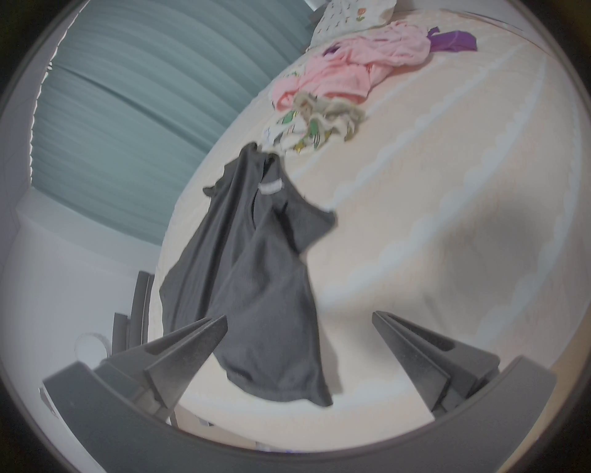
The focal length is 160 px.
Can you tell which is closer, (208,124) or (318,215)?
(318,215)

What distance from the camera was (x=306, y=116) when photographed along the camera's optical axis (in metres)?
0.164

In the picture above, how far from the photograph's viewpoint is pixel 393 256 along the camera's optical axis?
0.102 m

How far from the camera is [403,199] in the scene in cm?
10.9

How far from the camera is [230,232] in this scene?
255 mm

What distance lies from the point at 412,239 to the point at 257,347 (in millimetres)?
164

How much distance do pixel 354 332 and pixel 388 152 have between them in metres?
0.159

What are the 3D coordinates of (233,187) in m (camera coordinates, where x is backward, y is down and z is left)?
(-0.290, -0.095, 0.119)

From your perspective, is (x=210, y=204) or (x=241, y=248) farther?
(x=210, y=204)

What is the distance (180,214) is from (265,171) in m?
0.818

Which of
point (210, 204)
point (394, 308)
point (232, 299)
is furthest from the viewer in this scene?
point (210, 204)

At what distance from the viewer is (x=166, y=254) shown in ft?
2.362

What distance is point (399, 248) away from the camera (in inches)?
3.97

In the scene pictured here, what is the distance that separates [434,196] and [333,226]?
0.283 ft

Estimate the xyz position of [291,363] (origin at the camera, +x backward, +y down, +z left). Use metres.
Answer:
(-0.114, 0.108, 0.003)

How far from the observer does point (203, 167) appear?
0.863 metres

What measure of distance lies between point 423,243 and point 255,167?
0.899 ft

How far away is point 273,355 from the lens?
4.95 inches

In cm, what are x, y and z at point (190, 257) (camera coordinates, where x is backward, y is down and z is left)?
(-33.4, 4.9, 24.4)

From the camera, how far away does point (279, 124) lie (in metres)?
0.233

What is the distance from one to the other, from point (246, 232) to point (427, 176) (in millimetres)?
217

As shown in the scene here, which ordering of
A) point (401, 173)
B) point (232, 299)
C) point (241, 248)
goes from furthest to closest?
1. point (241, 248)
2. point (232, 299)
3. point (401, 173)

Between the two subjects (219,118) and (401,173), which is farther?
(219,118)
